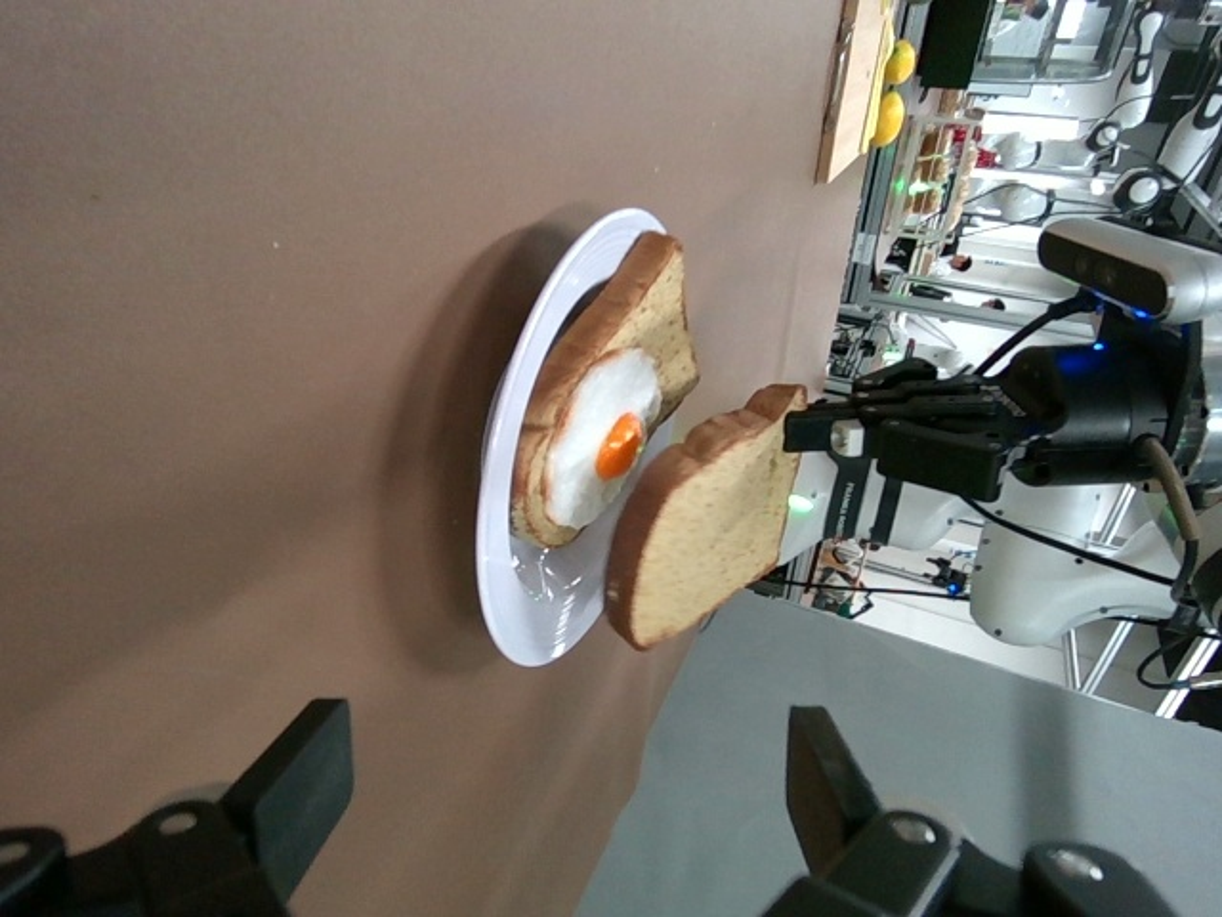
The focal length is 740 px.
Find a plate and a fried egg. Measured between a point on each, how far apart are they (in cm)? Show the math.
Plate: at (541, 593), depth ≈ 36.0 cm
Fried egg: at (608, 419), depth ≈ 33.9 cm
Offset in the image plane ≈ 8.9 cm
Depth offset = 36.0 − 33.9 = 2.1 cm
Distance = √(offset in the image plane² + depth offset²) = √(8.9² + 2.1²) = 9.1 cm
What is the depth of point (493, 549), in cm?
28.6
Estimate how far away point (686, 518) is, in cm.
37.4
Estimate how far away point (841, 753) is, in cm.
13.0
